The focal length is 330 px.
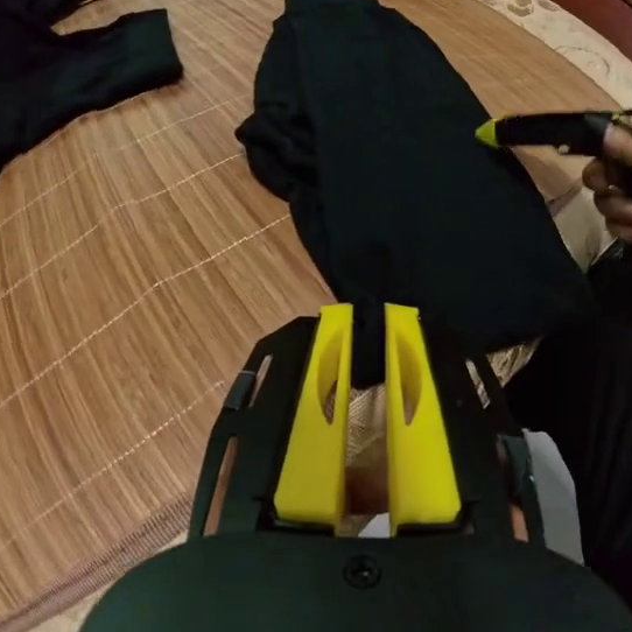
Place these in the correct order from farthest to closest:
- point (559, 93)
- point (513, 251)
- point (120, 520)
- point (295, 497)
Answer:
point (559, 93) → point (513, 251) → point (120, 520) → point (295, 497)

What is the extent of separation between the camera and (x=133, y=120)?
0.273 meters

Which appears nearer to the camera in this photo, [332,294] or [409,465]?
[409,465]

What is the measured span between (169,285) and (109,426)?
0.101 metres

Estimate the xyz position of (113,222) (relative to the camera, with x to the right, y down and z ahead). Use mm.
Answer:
(-161, -72, 229)

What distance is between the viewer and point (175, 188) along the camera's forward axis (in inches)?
9.71

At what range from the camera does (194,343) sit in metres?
0.203

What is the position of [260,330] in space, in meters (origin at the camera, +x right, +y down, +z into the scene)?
(-0.036, 0.009, 0.211)

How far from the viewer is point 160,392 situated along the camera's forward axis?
0.615 ft

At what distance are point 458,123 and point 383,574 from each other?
0.366m

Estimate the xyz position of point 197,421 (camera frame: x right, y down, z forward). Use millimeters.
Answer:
(-71, 61, 184)

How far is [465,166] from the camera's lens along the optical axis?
0.264 m

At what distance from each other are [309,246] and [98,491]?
218 millimetres

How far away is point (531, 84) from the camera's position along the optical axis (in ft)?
1.356

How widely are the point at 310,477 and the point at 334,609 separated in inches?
1.18

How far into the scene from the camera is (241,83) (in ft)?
1.008

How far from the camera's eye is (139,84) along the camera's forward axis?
0.280 metres

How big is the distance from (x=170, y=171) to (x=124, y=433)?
205 mm

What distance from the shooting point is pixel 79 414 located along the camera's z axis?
180 mm

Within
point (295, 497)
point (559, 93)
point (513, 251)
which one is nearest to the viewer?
point (295, 497)

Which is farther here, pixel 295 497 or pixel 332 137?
pixel 332 137

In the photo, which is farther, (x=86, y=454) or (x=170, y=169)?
(x=170, y=169)

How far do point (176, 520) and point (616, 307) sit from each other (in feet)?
1.485
